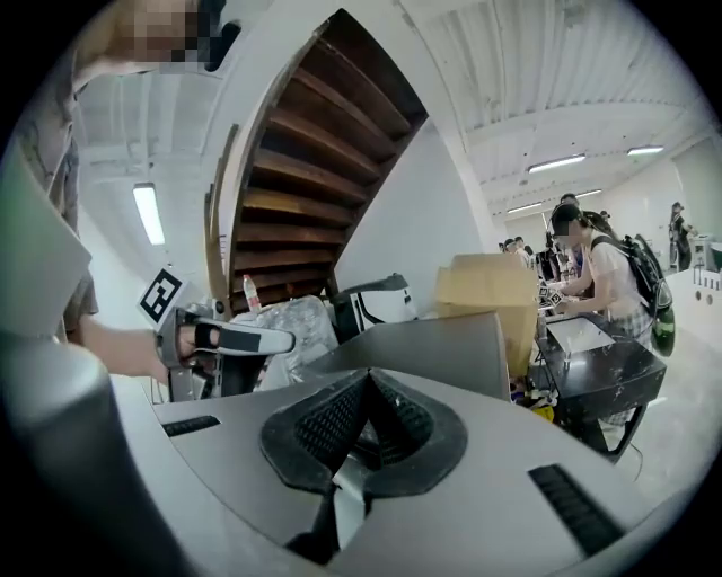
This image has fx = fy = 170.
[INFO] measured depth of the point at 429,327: 2.1ft
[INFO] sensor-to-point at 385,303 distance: 4.3ft
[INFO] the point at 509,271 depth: 2.6ft
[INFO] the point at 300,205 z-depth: 4.1ft
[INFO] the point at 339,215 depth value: 5.3ft
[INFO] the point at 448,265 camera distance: 4.8ft
